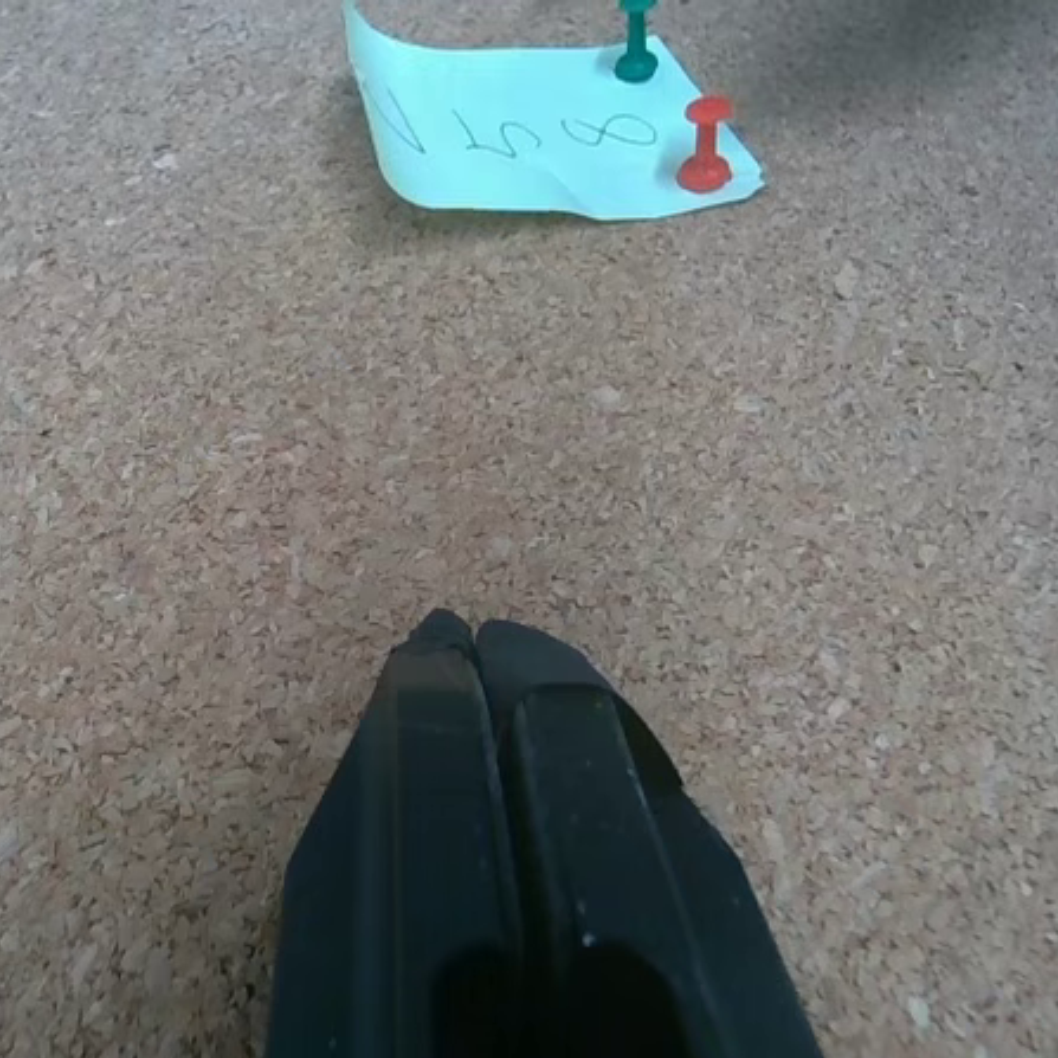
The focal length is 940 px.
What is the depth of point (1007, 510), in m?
0.12
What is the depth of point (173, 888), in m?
0.09
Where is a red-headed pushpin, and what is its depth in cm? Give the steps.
Location: (706, 171)
Edge pixels: (704, 98), (704, 192)
Span in the image = 192 - 98 = 94 px
True span ≈ 1.4 cm
Depth = focal length * true span / span in the image = 940 * 1.4 / 94 = 14.0 cm
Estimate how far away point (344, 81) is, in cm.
16.8
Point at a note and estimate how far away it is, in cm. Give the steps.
Location: (500, 128)
Edge pixels: (363, 101), (743, 147)
Span in the image = sqrt((743 - 363)^2 + (147 - 101)^2) = 383 px
True span ≈ 6.6 cm
Depth = focal length * true span / span in the image = 940 * 6.6 / 383 = 16.2 cm
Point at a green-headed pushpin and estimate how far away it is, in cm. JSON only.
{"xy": [637, 65], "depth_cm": 16.7}
